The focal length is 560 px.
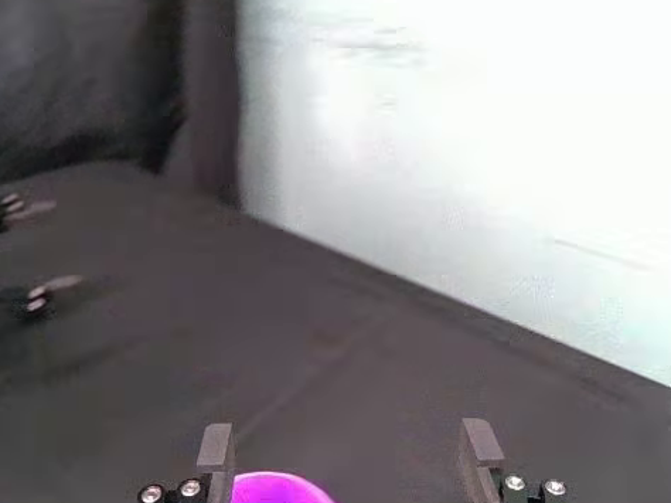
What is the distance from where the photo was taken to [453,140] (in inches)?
30.43

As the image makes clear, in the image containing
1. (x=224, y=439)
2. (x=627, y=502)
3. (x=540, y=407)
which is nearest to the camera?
(x=224, y=439)

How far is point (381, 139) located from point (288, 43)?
0.229m

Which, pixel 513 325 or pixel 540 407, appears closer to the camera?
pixel 540 407

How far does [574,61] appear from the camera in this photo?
63.5 cm

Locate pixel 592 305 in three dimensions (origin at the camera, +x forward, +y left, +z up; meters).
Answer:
(0.727, -0.330, -0.069)

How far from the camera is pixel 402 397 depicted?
0.415m

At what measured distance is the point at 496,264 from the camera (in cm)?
80.1

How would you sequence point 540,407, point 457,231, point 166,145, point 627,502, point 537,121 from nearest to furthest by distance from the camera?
point 627,502
point 540,407
point 537,121
point 457,231
point 166,145

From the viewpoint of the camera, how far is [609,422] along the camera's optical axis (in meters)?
0.394

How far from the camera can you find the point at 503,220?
0.767 meters

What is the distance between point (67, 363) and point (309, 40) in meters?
0.628

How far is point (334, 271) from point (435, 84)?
13.41 inches

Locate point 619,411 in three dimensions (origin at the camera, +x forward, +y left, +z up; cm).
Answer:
(40.4, -20.3, -11.5)

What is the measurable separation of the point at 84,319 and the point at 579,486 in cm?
41.6

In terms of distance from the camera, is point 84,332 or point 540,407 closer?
point 540,407

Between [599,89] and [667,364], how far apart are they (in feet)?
1.124

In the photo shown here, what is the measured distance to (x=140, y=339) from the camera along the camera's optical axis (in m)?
0.471

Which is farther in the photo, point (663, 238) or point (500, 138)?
point (500, 138)

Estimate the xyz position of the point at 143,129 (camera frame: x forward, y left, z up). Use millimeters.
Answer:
(848, 296, 188)

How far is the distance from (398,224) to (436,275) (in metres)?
0.100

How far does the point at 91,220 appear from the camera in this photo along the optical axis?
0.668 meters

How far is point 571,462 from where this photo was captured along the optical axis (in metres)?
0.365
